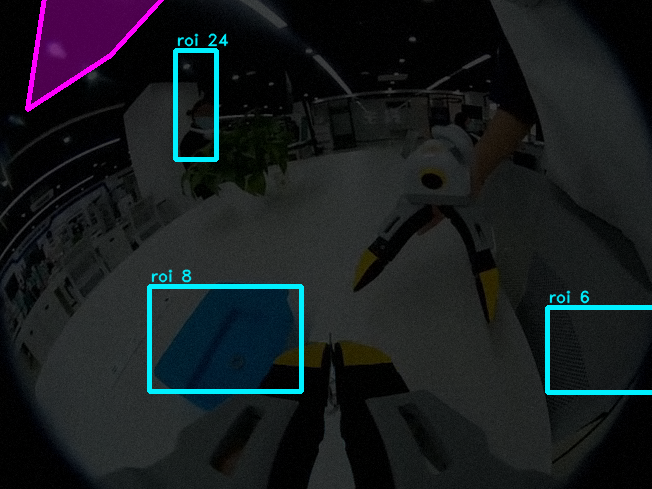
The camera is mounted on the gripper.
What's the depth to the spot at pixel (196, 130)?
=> 1.214 m.
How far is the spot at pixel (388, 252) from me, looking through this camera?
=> 0.240 m.
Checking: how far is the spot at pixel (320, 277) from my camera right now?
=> 0.338 m.
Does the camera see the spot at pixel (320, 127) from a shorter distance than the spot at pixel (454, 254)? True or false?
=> False.
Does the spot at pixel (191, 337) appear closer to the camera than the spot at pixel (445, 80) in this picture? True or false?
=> True.
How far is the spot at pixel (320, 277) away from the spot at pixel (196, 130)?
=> 1.609 m.
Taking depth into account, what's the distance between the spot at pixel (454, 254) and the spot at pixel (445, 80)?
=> 6.318 m.
